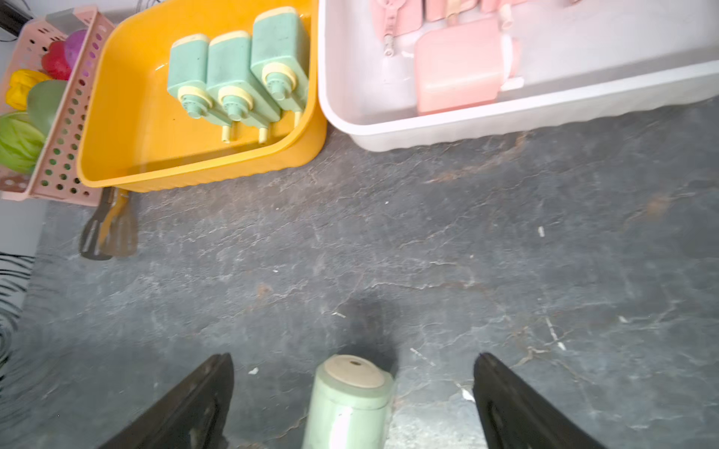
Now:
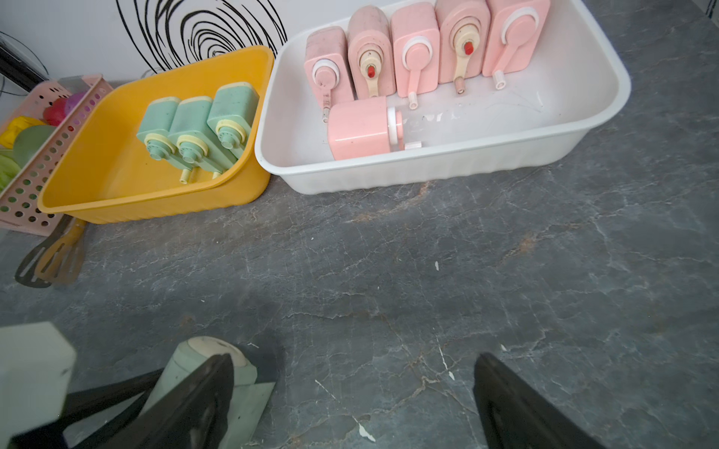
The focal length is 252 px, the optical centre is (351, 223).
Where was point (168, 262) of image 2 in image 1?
[228, 231]
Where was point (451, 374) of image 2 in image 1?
[560, 344]
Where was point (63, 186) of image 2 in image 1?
[96, 155]
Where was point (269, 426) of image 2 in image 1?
hidden
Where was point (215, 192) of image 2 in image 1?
[275, 157]
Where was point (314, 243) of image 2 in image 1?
[389, 207]
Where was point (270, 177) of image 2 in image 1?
[327, 131]
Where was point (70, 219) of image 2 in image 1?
[113, 189]
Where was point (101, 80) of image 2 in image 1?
[98, 14]
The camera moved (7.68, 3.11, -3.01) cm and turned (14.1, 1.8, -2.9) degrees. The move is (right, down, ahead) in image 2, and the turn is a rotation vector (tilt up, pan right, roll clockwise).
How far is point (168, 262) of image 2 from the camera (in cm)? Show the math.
Match in image 1: (228, 231)
Lens distortion: small
Corrected for the turn = (228, 231) rotated by (-14.1, -1.8, 2.9) degrees = (211, 289)
Shift in x = 211 - 168 = 43 px
Pixels from centre = 211 - 351 = -140 px
Depth = (focal length * move right - pixels from centre * move ahead) / shift = (252 * 7.68 - (-140) * (-3.01)) / 43 = (1935.36 - 421.4) / 43 = 1513.96 / 43 = 35.2 cm
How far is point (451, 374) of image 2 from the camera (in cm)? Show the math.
Match in image 1: (560, 344)
Lens distortion: small, but non-square pixels can throw off triangulation
Depth by eye: about 21.3 cm
